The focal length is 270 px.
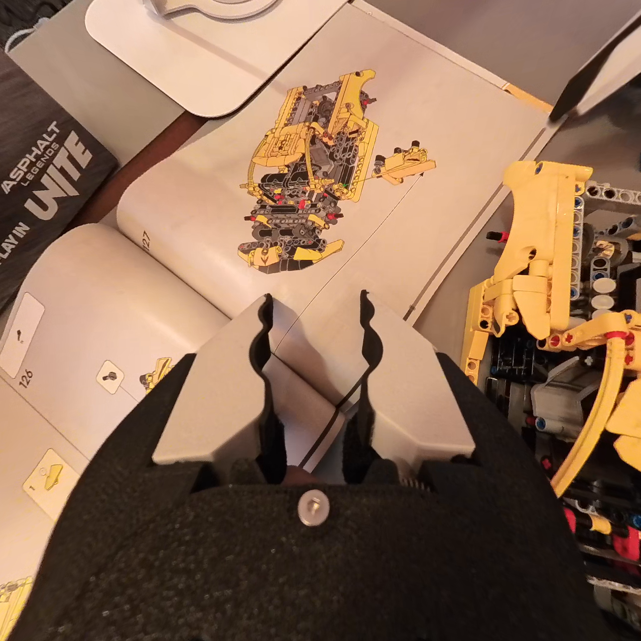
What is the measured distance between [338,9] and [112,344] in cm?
30.1

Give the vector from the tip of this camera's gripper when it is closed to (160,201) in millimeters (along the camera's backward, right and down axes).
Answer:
(-16, -100, -60)

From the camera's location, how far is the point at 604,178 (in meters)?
0.18

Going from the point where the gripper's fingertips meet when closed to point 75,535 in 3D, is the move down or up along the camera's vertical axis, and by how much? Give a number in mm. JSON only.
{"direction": "down", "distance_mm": 54}

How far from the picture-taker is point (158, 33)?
0.710 feet

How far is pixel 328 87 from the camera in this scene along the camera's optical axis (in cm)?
20.4

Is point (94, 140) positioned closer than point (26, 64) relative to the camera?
Yes

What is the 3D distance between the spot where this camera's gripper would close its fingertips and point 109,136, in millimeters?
211

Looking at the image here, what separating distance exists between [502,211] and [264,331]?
0.18 metres

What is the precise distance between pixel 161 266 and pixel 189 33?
20.1 cm

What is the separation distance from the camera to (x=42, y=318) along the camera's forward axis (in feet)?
0.51

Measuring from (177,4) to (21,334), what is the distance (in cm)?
27.3

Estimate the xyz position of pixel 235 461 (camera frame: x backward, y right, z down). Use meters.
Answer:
(-0.065, -0.021, 0.034)

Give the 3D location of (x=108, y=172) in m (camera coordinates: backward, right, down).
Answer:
(-0.193, -0.152, -0.106)

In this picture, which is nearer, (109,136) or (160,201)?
(160,201)

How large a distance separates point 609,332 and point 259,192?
194 mm

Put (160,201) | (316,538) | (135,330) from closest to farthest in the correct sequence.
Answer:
(316,538) → (135,330) → (160,201)

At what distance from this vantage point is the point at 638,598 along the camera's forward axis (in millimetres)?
131

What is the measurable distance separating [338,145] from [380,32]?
0.350 feet

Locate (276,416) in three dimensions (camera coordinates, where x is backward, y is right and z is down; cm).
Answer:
(-14.4, -2.4, 5.2)

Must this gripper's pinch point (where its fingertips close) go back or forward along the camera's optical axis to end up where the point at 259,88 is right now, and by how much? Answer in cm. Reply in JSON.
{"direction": "forward", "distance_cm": 5.7}

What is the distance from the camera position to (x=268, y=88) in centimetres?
20.6

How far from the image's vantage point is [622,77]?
137 mm

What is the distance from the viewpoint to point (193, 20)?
0.713ft

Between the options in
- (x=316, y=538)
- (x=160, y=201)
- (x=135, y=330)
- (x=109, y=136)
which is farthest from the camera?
(x=109, y=136)

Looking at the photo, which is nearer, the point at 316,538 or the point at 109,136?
the point at 316,538

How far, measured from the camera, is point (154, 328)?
14.8cm
